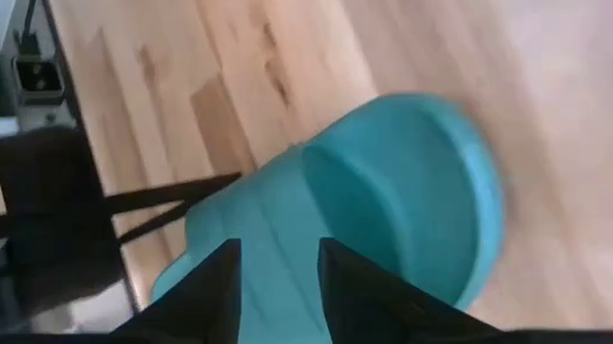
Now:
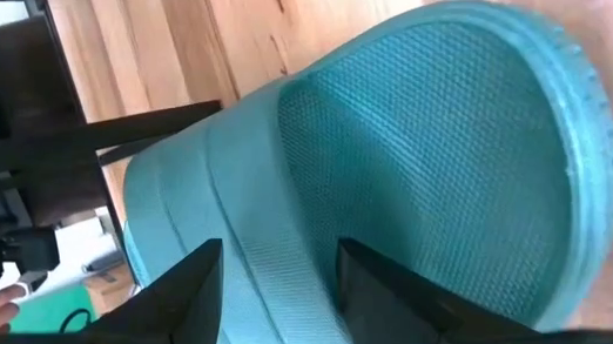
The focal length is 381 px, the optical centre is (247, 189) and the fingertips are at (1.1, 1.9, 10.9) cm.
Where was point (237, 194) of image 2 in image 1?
[287, 224]
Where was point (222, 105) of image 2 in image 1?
[242, 173]
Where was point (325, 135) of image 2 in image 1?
[336, 183]
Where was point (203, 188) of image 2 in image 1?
[259, 222]
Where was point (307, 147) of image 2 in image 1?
[324, 191]
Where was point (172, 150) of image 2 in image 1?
[225, 198]
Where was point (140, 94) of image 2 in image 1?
[167, 175]
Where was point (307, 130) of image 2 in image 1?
[323, 179]
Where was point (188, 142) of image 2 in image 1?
[238, 192]
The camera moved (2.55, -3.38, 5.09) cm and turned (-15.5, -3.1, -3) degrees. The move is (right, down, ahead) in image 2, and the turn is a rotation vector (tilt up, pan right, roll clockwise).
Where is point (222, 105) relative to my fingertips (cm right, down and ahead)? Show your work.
Same point in image 1: (242, 173)
Lens distortion: small
Without the rotation = (242, 173) rotated by (15.5, 3.1, 3) degrees = (267, 66)
Shift in x = 267 − 222 = 45 px
Pixels from centre = 267 − 247 = 20 px
Depth = (focal length × move right − pixels from centre × move ahead) ÷ shift = (381 × 2.55 − 20 × 5.09) ÷ 45 = (971.55 − 101.8) ÷ 45 = 869.75 ÷ 45 = 19.3 cm
Right of the camera = (x − centre x) × depth ÷ focal length = (222 − 247) × 19.3 ÷ 381 = -1.3 cm
Down from the camera = (y − centre y) × depth ÷ focal length = (105 − 189) × 19.3 ÷ 381 = -4.3 cm
From the fingertips = (right, down, depth) − fingertips = (-1.3, -4.3, 19.3) − (1.1, 1.9, 10.9) = (-2.4, -6.2, 8.4) cm
Would the fingertips close on that exact spot? no
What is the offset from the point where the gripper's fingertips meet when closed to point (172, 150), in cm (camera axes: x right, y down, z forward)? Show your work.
Same point in image 1: (225, 198)
Lens distortion: small
Without the rotation = (225, 198) rotated by (15.5, 3.1, 3) degrees = (248, 92)
Shift in x = 248 − 172 = 76 px
Pixels from centre = 248 − 247 = 1 px
Depth = (focal length × move right − pixels from centre × move ahead) ÷ shift = (381 × 2.55 − 1 × 5.09) ÷ 76 = (971.55 − 5.09) ÷ 76 = 966.46 ÷ 76 = 12.7 cm
Right of the camera = (x − centre x) × depth ÷ focal length = (172 − 247) × 12.7 ÷ 381 = -2.5 cm
Down from the camera = (y − centre y) × depth ÷ focal length = (150 − 189) × 12.7 ÷ 381 = -1.3 cm
From the fingertips = (right, down, depth) − fingertips = (-2.5, -1.3, 12.7) − (1.1, 1.9, 10.9) = (-3.6, -3.2, 1.8) cm
Would the fingertips close on that exact spot? no
